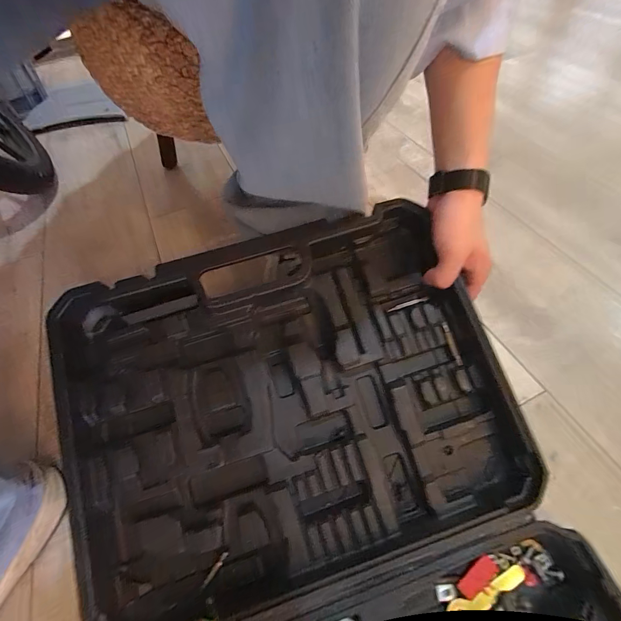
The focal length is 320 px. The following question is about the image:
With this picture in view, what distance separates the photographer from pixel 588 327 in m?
0.441

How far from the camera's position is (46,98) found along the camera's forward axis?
1.008 metres

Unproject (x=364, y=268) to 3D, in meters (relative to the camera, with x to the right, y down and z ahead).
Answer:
(0.061, -0.048, 0.367)

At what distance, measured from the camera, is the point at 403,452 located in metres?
0.335

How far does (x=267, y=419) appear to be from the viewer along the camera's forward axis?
0.326m

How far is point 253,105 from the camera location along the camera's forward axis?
0.206 m

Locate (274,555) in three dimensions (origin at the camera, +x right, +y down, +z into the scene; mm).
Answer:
(-34, 226, 296)

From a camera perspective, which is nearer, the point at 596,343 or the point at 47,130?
the point at 596,343

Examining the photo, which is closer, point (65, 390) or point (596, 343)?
point (65, 390)

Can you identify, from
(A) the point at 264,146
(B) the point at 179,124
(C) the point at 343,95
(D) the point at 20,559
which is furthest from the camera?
(B) the point at 179,124

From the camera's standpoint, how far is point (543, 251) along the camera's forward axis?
52.6 cm

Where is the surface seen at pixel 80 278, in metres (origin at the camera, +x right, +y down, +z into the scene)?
(-0.414, -0.058, 0.577)

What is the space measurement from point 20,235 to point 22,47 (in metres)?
0.508

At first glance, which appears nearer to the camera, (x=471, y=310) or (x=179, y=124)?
(x=471, y=310)

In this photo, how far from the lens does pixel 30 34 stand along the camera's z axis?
11.16 inches

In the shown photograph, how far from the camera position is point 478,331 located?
1.090 ft

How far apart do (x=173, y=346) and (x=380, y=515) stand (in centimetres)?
26.6

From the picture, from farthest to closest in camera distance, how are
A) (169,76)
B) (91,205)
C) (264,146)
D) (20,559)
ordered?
(91,205) > (169,76) > (20,559) > (264,146)

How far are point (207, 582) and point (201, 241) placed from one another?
49.7 centimetres

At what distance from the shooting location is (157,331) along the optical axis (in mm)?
346

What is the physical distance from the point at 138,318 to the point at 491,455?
38.7cm

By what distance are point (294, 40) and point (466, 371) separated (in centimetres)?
32.5

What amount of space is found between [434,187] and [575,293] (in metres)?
0.307
